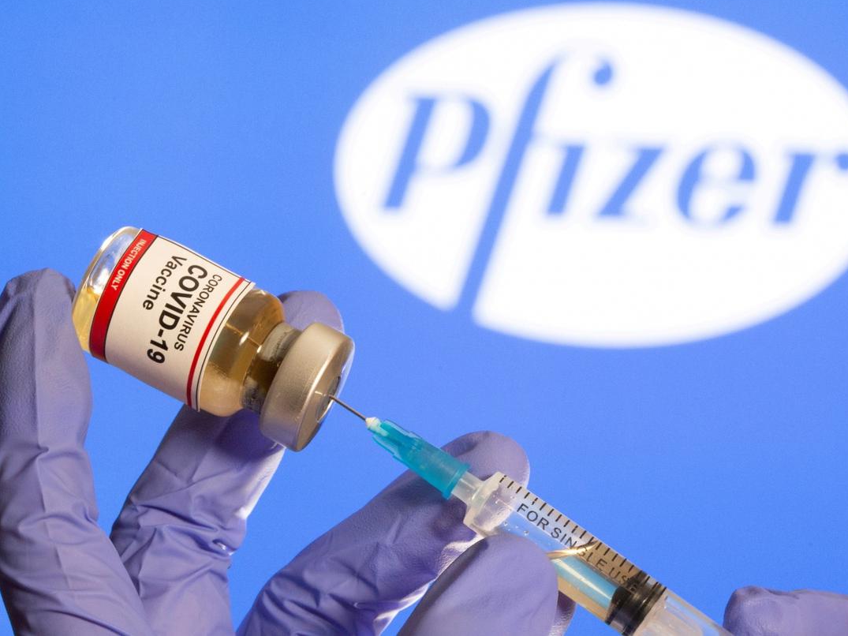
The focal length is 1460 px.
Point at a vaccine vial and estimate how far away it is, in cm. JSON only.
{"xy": [207, 336], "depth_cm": 23.1}
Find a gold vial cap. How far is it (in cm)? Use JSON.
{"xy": [306, 386], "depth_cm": 23.3}
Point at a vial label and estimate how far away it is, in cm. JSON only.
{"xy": [163, 315], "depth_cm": 23.2}
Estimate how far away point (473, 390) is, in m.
0.346
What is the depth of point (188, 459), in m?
0.268
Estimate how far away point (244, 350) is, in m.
0.238
